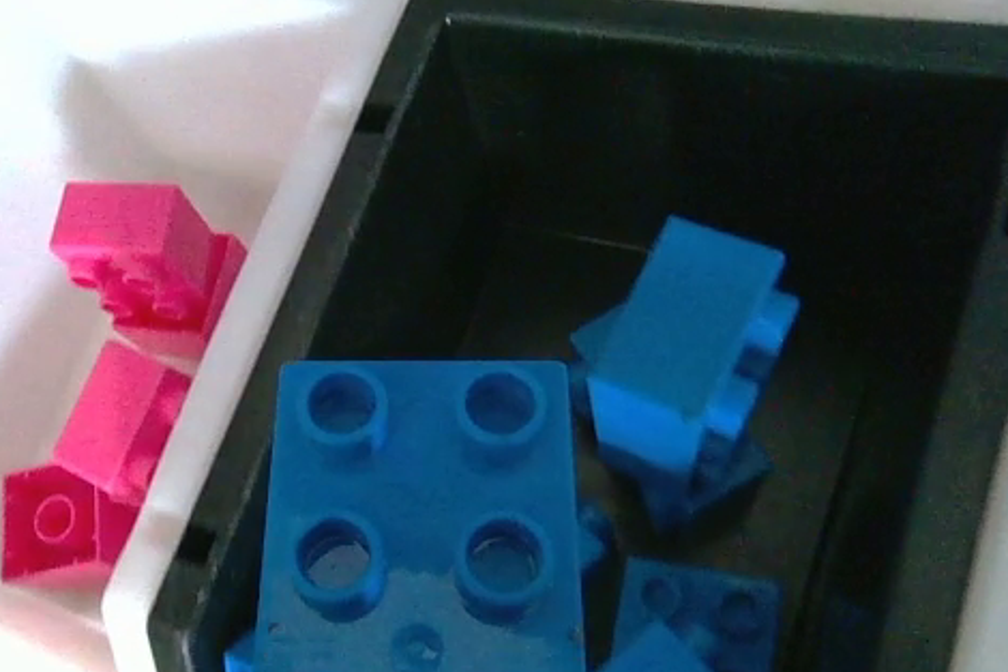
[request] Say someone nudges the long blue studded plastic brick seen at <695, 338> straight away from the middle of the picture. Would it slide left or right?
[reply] right
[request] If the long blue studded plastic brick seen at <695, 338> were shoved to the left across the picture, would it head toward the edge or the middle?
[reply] the middle
